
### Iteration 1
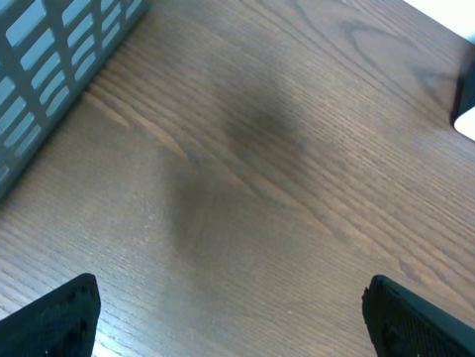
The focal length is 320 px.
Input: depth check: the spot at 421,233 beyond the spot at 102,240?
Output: yes

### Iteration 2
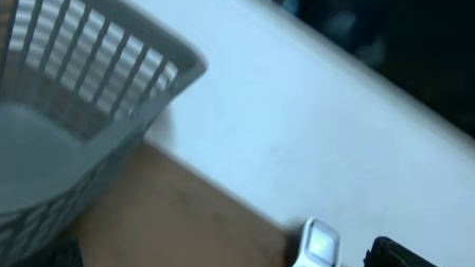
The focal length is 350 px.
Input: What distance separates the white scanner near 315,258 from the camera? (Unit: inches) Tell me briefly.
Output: Estimated at 25.6 inches.
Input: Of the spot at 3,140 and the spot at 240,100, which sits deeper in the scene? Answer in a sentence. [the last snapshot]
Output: It would be the spot at 240,100.
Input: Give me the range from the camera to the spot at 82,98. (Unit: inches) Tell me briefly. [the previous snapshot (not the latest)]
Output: Somewhere near 11.7 inches.
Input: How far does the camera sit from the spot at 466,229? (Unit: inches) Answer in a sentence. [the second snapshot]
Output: The depth is 28.6 inches.
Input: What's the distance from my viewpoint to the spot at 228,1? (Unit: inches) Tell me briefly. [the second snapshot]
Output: About 25.3 inches from the camera.
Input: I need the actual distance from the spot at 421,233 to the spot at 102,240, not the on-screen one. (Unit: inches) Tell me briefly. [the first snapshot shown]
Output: approx 12.8 inches
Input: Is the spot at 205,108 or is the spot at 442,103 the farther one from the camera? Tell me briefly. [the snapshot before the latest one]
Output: Farther: the spot at 442,103
